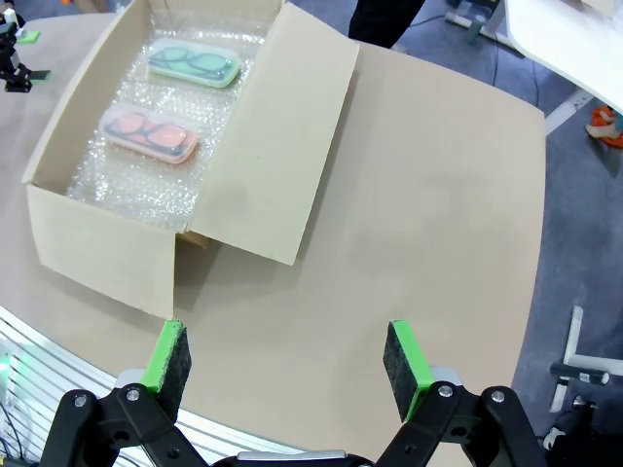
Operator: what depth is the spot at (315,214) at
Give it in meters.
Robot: Roughly 0.454 m.
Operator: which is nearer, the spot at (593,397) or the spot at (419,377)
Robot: The spot at (419,377).
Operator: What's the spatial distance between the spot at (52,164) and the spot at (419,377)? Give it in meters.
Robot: Roughly 0.509 m.
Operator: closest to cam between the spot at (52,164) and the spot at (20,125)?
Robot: The spot at (52,164).
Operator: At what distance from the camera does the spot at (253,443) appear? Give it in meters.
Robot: Roughly 0.396 m.
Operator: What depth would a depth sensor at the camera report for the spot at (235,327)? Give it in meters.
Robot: Roughly 0.427 m.
